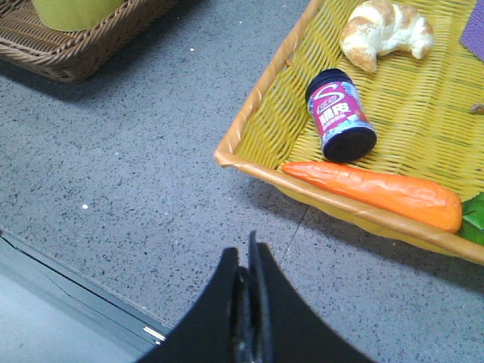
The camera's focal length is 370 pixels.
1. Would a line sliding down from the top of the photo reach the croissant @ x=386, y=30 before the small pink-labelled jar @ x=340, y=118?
yes
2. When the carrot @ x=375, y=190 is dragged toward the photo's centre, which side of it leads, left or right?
left
